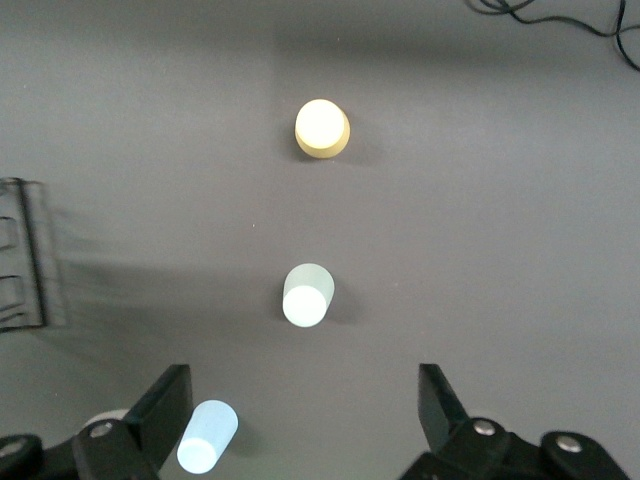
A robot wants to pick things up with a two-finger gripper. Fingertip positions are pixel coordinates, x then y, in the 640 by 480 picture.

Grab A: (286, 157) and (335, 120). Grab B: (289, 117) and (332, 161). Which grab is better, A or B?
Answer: B

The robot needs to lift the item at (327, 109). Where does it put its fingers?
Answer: [[291, 141], [351, 117]]

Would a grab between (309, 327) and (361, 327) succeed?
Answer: No

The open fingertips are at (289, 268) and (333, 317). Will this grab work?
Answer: Yes

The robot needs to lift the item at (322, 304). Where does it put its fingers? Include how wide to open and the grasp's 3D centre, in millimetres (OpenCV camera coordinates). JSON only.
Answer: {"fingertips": [[278, 289], [335, 301]], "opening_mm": 78, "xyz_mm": [-21, 72, 518]}

